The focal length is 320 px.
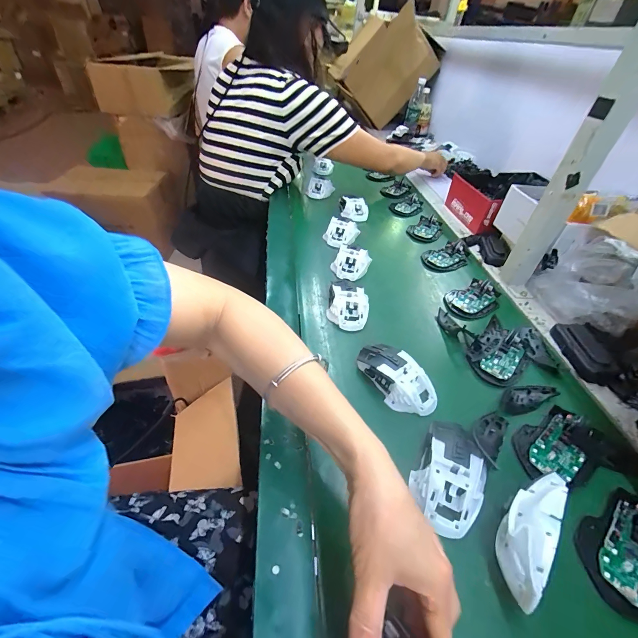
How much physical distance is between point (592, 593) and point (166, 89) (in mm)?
2210

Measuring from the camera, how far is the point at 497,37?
1075mm

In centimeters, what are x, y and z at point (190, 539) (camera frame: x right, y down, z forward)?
(-15.6, 26.8, 38.5)

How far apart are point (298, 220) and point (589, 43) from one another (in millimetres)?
749

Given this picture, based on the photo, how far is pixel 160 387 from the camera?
46.24 inches

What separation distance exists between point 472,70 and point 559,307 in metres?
1.11

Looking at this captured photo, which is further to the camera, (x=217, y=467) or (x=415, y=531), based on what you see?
(x=217, y=467)

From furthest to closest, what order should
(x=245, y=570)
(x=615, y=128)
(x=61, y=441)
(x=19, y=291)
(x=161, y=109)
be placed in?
(x=161, y=109) > (x=615, y=128) > (x=245, y=570) > (x=61, y=441) > (x=19, y=291)

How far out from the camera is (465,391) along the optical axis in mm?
462

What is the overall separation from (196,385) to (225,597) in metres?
0.41

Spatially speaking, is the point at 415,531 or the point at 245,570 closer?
the point at 415,531

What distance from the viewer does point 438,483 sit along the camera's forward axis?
31.0 cm

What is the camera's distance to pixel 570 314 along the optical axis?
540 mm

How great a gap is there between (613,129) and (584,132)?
0.122 feet

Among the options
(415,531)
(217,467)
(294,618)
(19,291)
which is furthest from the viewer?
(217,467)

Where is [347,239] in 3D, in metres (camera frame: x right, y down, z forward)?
(0.061, -0.172, 0.686)

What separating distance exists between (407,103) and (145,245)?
1594mm

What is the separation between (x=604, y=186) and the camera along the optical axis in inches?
25.99

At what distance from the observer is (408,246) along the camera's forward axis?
71.7 cm

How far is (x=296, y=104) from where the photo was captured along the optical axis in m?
0.73

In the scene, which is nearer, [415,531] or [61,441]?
[61,441]

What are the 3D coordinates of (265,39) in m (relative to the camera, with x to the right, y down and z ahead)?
(-0.131, -0.687, 0.777)

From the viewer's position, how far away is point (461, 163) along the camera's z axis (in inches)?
44.90
